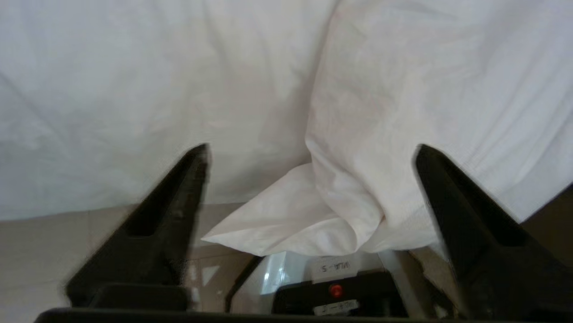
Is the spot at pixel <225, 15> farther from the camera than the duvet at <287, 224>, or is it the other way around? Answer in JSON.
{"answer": "duvet at <287, 224>"}
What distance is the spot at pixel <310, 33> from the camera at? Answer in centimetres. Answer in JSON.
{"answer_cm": 27.7}
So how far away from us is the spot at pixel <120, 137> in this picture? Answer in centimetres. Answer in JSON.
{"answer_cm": 28.9}
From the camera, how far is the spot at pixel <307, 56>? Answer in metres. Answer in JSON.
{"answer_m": 0.284}
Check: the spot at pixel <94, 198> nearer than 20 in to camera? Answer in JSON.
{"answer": true}
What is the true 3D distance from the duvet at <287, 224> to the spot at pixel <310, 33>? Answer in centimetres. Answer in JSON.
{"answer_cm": 19.6}
